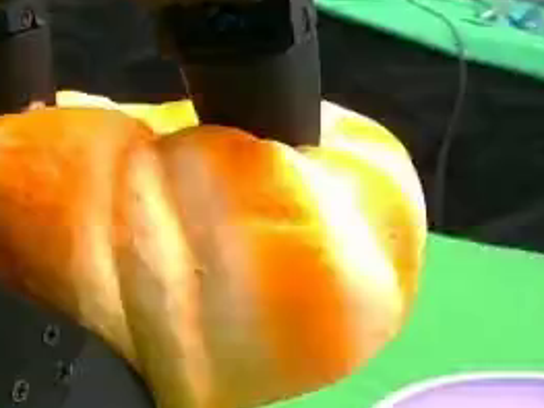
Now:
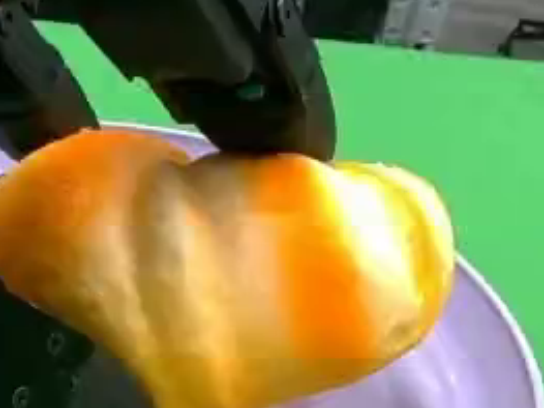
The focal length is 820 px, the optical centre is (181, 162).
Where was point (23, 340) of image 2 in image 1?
on the gripper
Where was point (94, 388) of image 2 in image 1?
on the gripper
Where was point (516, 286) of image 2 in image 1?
out of view
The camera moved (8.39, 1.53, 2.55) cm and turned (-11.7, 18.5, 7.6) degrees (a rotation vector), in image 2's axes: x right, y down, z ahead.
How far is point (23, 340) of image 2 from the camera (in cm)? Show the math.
Match in image 1: it moves with the camera, so can't triangulate
Estimated depth ~ 10.2 cm
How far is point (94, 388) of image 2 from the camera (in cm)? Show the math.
Match in image 1: it moves with the camera, so can't triangulate
Estimated depth ~ 11.2 cm
